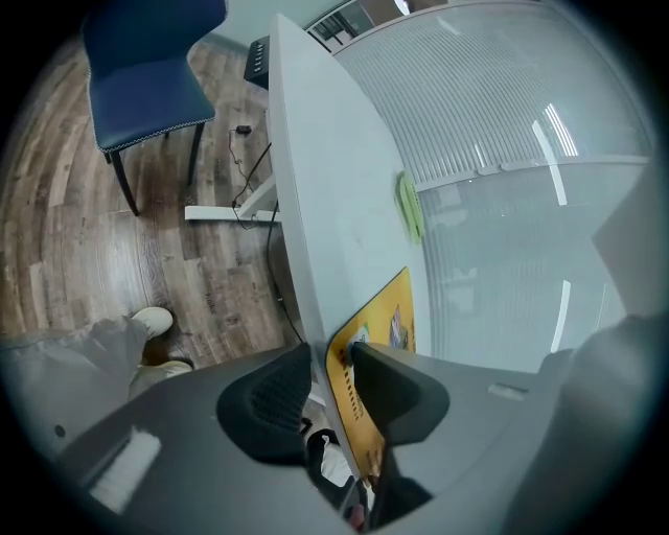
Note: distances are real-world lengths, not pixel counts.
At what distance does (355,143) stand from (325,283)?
0.158m

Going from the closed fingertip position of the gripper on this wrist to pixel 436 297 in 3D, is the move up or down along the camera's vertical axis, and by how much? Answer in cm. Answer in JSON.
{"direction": "down", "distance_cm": 7.3}

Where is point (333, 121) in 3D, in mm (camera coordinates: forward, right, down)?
(125, -1, -144)

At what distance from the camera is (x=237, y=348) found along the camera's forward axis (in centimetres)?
63.5

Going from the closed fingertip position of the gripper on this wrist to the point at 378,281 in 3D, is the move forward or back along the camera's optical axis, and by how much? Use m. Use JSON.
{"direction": "forward", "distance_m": 0.035}

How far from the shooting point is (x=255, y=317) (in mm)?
738

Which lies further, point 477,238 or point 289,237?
point 477,238

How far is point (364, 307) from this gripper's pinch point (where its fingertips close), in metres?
0.028

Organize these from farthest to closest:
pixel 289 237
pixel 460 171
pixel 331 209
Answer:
pixel 460 171
pixel 331 209
pixel 289 237

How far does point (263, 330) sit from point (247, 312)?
0.136 meters

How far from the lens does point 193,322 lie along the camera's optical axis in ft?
1.662

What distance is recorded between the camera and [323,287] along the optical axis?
0.102 metres

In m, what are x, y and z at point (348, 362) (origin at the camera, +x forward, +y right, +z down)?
(0.103, 0.010, 0.070)

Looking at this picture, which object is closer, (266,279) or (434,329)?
(434,329)

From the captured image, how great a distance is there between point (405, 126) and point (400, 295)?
27.27 inches

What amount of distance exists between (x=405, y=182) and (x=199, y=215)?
0.804 m

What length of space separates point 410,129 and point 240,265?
0.972 metres

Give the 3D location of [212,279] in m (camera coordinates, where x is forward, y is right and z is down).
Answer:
(0.599, -0.544, 0.062)

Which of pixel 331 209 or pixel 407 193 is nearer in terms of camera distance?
pixel 331 209

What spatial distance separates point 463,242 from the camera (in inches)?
18.71

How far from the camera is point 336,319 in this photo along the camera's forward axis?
4.05 inches

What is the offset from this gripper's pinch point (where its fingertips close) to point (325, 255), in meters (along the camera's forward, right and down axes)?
(-0.008, -0.014, -0.060)

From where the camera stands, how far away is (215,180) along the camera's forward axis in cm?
65.0

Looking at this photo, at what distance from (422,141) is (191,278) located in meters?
1.083

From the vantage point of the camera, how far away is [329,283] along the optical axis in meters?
0.103

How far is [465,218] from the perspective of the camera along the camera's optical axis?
1.493 ft

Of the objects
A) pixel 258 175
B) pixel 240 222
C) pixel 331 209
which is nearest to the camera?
pixel 331 209
